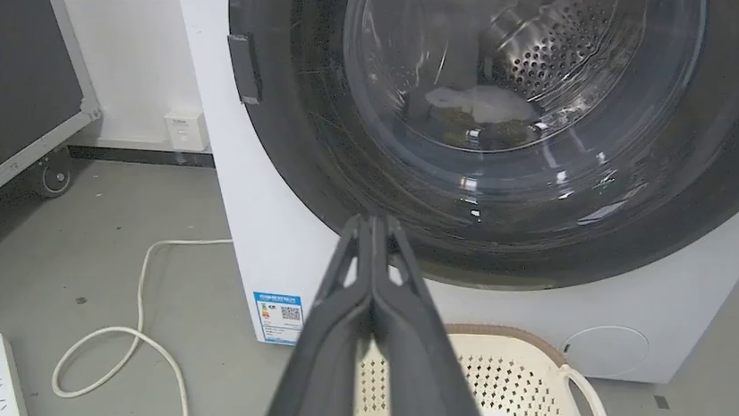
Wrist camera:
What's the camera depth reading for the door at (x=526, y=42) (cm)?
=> 40.2
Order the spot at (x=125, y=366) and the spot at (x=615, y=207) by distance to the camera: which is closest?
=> spot at (x=615, y=207)
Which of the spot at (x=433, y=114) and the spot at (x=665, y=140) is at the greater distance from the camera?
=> spot at (x=433, y=114)
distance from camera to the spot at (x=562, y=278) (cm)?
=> 45.7
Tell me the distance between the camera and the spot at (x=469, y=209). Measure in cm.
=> 45.5
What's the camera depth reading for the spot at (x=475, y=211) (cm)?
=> 45.3
